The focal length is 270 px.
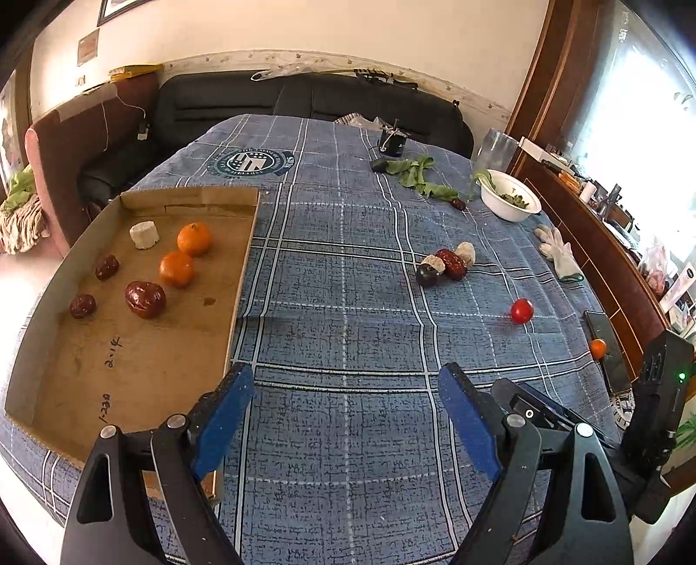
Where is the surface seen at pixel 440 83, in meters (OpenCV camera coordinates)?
(0.550, -1.215, 1.137)

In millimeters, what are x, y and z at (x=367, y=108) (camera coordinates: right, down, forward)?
(105, -924, 1121)

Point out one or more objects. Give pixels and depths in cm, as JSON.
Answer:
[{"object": "pale chunk", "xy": [144, 235], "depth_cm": 22.1}, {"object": "cardboard tray", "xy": [246, 261], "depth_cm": 20.3}]

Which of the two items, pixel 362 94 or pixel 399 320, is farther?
pixel 362 94

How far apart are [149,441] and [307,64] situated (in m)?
1.587

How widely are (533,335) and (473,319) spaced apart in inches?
3.78

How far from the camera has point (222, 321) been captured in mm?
201

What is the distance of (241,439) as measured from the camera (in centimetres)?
15.2

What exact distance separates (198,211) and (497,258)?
42.0 cm

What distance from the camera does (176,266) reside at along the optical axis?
7.86 inches

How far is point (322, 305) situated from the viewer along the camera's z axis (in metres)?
0.242

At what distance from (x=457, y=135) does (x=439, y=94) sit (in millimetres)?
329

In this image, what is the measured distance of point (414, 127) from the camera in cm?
117.5

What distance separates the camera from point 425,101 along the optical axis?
1103 millimetres

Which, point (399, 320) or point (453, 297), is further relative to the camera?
point (453, 297)

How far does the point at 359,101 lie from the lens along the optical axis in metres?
1.100

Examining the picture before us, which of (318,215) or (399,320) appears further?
(318,215)

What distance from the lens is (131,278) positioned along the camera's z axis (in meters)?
0.201
